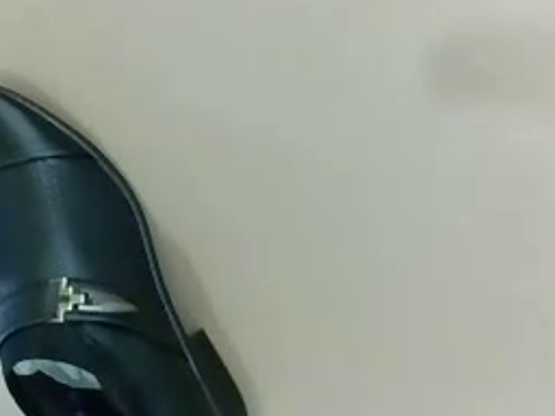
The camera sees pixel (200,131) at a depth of 41.4 centimetres.
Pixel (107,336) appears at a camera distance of 38.1 centimetres.
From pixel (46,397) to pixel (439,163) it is 23.2 centimetres.
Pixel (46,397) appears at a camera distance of 39.3 centimetres.
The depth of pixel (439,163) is 36.8 centimetres.
